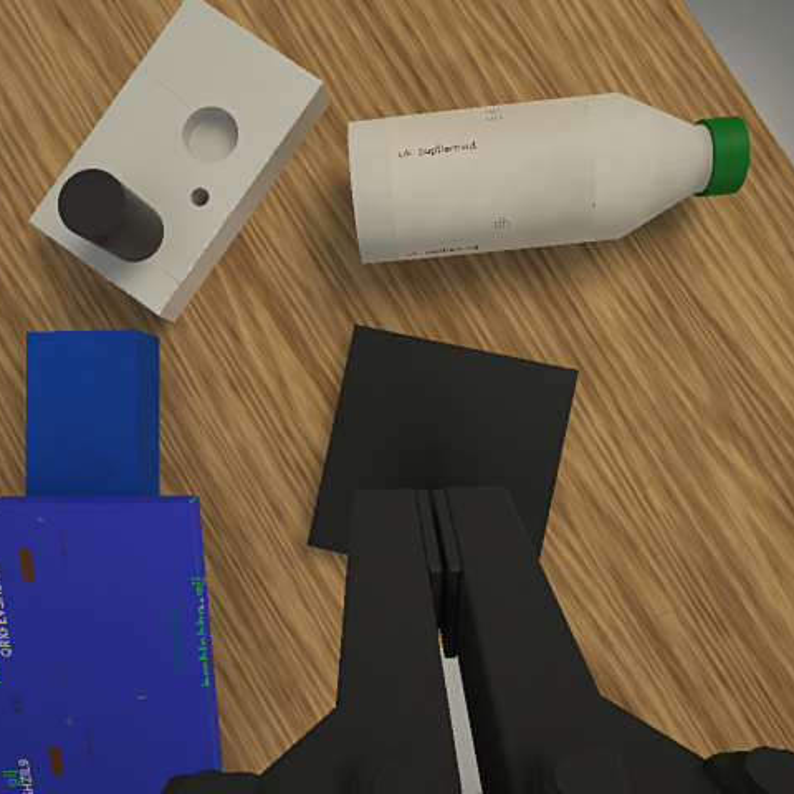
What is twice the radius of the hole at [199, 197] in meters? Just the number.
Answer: 0.008
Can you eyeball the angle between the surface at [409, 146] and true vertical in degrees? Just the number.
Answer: 75
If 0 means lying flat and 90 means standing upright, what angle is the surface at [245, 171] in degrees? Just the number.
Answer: 1
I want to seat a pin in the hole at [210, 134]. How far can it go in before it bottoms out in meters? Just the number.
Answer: 0.010
